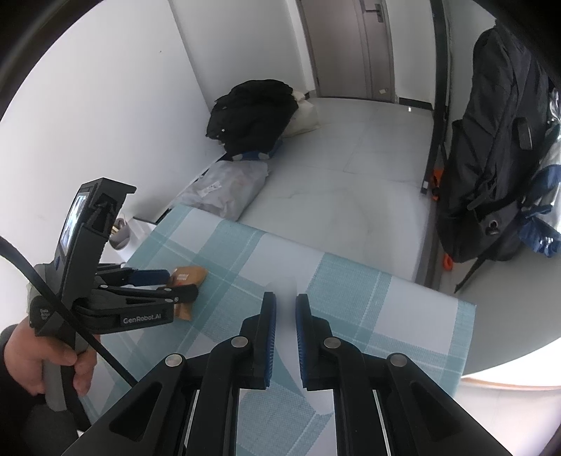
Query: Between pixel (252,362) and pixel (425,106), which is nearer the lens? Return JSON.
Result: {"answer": "pixel (252,362)"}
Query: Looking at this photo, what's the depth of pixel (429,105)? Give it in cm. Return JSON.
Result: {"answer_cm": 140.3}
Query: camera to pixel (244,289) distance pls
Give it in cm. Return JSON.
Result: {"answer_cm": 21.4}
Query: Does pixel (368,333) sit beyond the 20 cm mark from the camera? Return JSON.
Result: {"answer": false}
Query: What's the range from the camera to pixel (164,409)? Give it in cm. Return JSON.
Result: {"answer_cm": 4.1}
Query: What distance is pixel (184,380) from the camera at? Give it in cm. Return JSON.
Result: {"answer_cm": 5.9}
